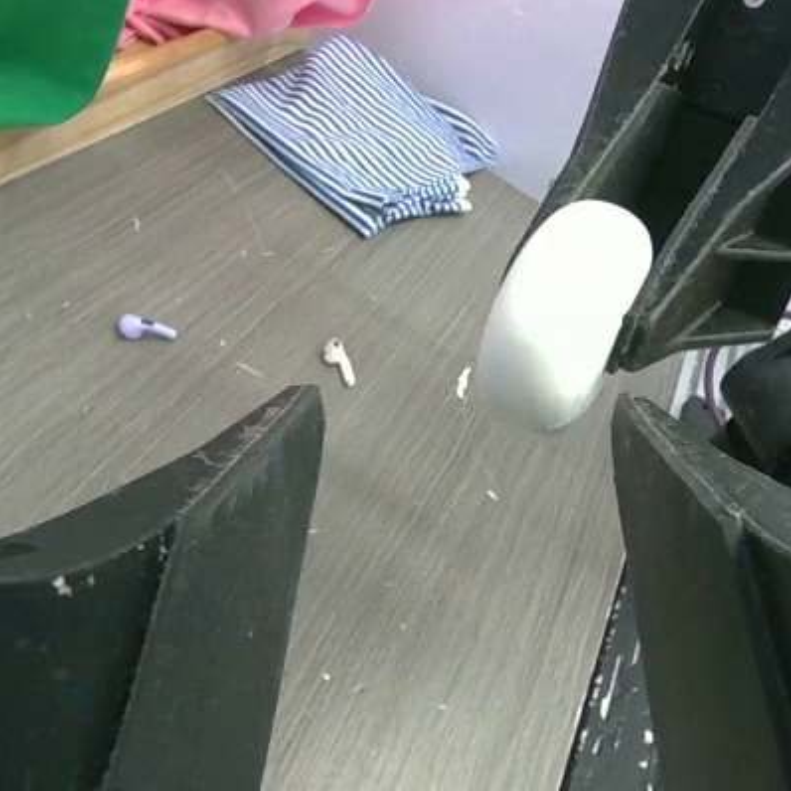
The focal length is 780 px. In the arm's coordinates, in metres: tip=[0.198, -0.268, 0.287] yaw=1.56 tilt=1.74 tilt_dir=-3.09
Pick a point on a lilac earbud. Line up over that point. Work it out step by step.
Lilac earbud: at (132, 324)
Where the gripper would land: (463, 405)
Offset right in the picture ≈ -0.110 m
Offset up in the picture ≈ 0.241 m
Picture right, in the arm's axes = (cos(yaw), sin(yaw)) = (cos(1.56), sin(1.56)) = (0.011, 1.000)
Picture up, in the arm's axes = (-sin(yaw), cos(yaw)) = (-1.000, 0.011)
Move = offset right * picture right + offset up * picture up = -0.110 * (0.011, 1.000) + 0.241 * (-1.000, 0.011) = (-0.242, -0.107) m
Target = tip + move = (0.198, -0.268) + (-0.242, -0.107) = (-0.044, -0.375) m
Length of the move = sqrt((-0.242)^2 + (-0.107)^2) = 0.265 m
Lined up before moving (within 0.02 m)? 0.265 >= 0.02, so no
